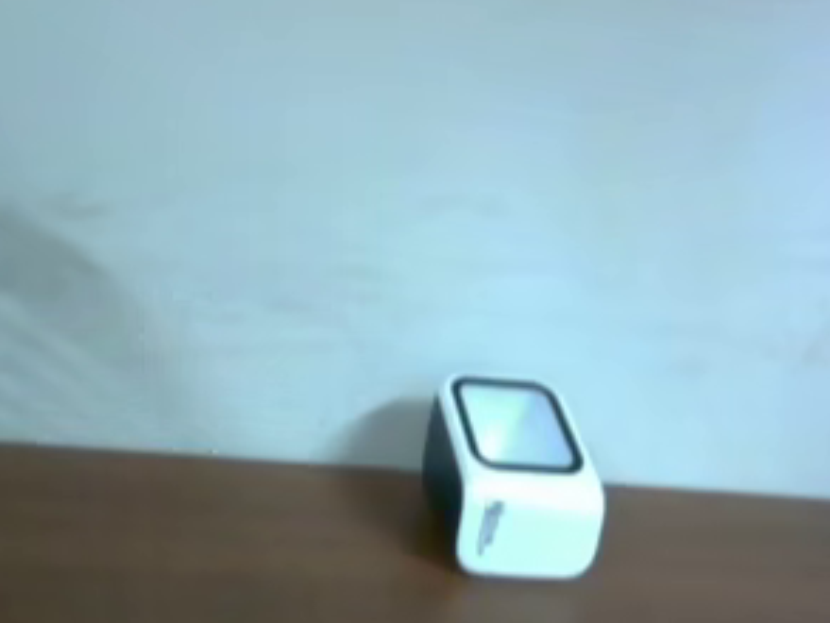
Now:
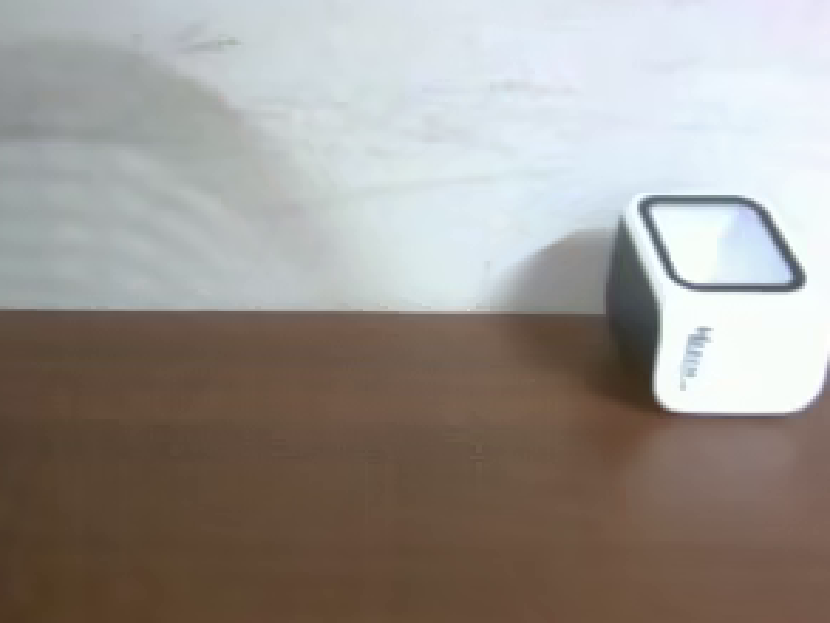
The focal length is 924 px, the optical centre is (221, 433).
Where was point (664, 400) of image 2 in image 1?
[464, 563]
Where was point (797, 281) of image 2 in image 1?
[576, 464]
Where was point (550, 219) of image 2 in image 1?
[378, 385]
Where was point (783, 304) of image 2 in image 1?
[564, 485]
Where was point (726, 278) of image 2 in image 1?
[519, 458]
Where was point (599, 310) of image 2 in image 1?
[417, 467]
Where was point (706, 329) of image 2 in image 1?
[501, 503]
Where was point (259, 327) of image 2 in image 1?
[111, 466]
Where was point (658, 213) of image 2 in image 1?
[467, 394]
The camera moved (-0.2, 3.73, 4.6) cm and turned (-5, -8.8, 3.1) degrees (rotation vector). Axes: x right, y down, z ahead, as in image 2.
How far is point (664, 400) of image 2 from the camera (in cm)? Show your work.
Match in image 1: (464, 563)
Lens distortion: small
Corrected for the turn = (464, 563) rotated by (5, 8.8, -3.1) degrees = (626, 468)
Parallax in y = 468 − 400 = 68 px
Pixels from centre = 468 − 433 = 35 px
Depth = (focal length × move down − pixels from centre × move ahead) / parallax = (924 × 3.73 − 35 × 4.6) / 68 = (3446.52 − 161) / 68 = 3285.52 / 68 = 48.3 cm
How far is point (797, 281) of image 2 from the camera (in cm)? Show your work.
Match in image 1: (576, 464)
Lens distortion: small
Corrected for the turn = (576, 464) rotated by (5, 8.8, -3.1) degrees = (750, 358)
Parallax in y = 358 − 281 = 77 px
Pixels from centre = 358 − 433 = -75 px
Depth = (focal length × move down − pixels from centre × move ahead) / parallax = (924 × 3.73 − (-75) × 4.6) / 77 = (3446.52 − (-345)) / 77 = 3791.52 / 77 = 49.2 cm
